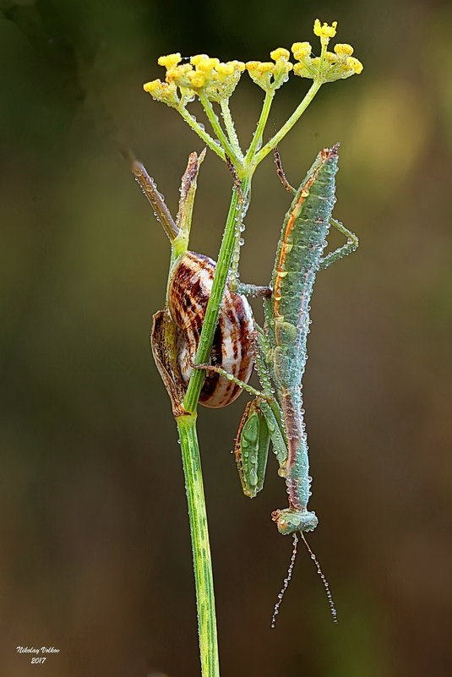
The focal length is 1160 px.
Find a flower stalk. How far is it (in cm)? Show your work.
Position in the image: (225, 146)
Endpoints: (204, 674), (250, 65)
Size in the image = √((250 - 204)² + (674 - 65)²) = 611 px
True size ≈ 5.6 cm
Distance from the camera = focal length × true size / size in the image = 1160 × 5.6 / 611 = 10.6 cm
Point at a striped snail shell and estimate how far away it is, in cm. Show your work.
Position in the image: (225, 335)
Endpoints: (186, 252), (233, 399)
Size in the image = √((233 - 186)² + (399 - 252)²) = 154 px
True size ≈ 1.5 cm
Distance from the camera = focal length × true size / size in the image = 1160 × 1.5 / 154 = 11.3 cm
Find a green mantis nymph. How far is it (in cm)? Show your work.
Position in the image: (272, 344)
Endpoints: (272, 625), (279, 161)
Size in the image = √((279 - 272)² + (625 - 161)²) = 464 px
True size ≈ 4.8 cm
Distance from the camera = focal length × true size / size in the image = 1160 × 4.8 / 464 = 12.0 cm
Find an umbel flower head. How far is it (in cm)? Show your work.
Position in the image: (258, 71)
Endpoints: (144, 88), (351, 54)
Size in the image = √((351 - 144)² + (88 - 54)²) = 210 px
True size ≈ 1.9 cm
Distance from the camera = focal length × true size / size in the image = 1160 × 1.9 / 210 = 10.5 cm
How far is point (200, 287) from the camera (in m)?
0.113
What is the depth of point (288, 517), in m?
0.120
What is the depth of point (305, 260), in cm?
11.7
